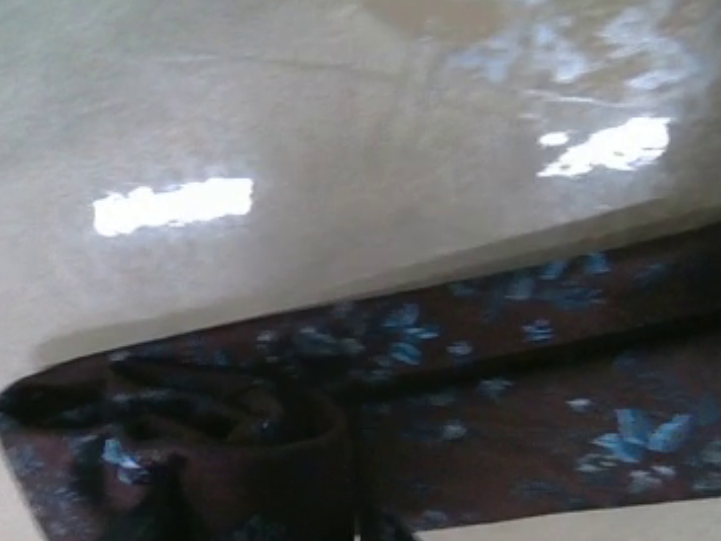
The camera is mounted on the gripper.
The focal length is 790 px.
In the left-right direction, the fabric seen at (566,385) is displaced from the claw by 53 millimeters right.
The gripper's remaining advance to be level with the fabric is 11 millimeters.
